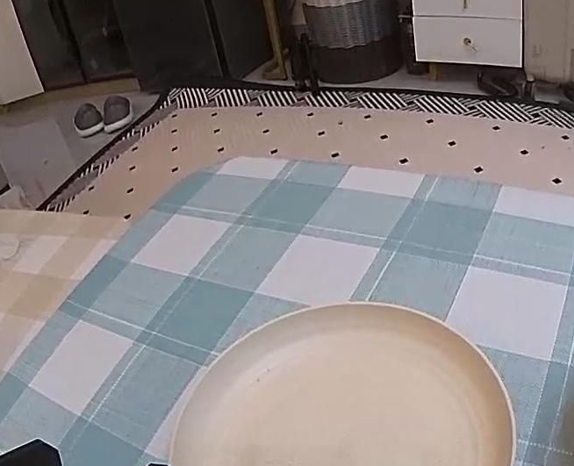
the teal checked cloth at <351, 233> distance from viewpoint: 19.2 inches
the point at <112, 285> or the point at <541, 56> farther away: the point at <541, 56>
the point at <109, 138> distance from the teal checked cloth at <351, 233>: 76.3 inches
